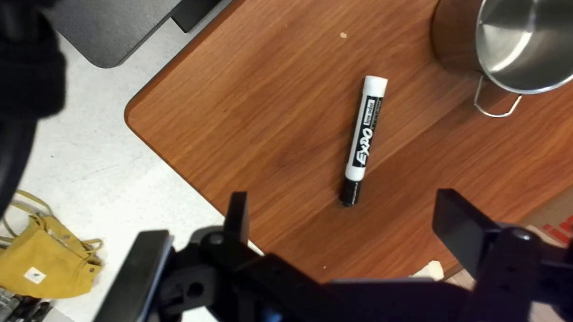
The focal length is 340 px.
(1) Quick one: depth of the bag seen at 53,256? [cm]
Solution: 109.3 centimetres
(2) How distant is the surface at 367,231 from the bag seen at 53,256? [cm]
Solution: 113.3 centimetres
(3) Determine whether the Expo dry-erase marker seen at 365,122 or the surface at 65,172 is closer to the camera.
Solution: the Expo dry-erase marker seen at 365,122
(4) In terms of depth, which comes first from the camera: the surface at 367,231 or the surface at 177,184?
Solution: the surface at 367,231
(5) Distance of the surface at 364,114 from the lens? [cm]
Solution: 30.3 centimetres
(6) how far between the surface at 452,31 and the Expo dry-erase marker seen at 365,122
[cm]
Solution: 9.5 centimetres
